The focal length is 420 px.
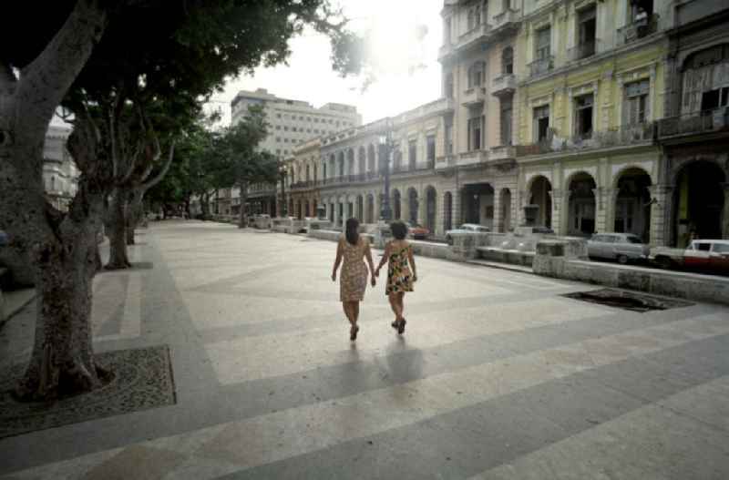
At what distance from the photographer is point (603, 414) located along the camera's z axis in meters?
3.66

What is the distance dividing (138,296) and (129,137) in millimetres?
3898

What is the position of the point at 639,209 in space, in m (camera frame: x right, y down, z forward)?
(14.68, -1.61, 22.53)

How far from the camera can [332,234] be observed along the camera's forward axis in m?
25.5

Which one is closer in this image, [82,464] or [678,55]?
[82,464]

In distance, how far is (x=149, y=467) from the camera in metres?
2.90

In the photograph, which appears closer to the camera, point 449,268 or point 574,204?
point 449,268

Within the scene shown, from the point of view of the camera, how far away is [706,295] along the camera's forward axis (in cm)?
810

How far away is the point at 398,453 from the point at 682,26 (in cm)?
2284

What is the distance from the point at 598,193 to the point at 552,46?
9.17 meters

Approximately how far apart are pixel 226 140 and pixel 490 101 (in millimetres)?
25503

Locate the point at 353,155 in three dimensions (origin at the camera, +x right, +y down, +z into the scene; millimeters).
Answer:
(-1255, -9337, 46469)

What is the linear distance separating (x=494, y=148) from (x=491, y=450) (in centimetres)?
2579

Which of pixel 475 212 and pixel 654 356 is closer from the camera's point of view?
pixel 654 356

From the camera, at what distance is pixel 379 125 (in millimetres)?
40500

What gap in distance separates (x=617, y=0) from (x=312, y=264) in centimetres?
2041

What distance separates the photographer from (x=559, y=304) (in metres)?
7.98

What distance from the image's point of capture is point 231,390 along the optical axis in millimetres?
4176

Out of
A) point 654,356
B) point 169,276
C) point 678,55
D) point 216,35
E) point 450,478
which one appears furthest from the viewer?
point 678,55

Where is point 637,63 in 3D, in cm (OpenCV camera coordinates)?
(1302, -844, 2012)

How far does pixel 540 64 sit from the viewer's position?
2475 cm

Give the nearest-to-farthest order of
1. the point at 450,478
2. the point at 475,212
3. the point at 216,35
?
the point at 450,478
the point at 216,35
the point at 475,212

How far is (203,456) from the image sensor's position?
9.98ft
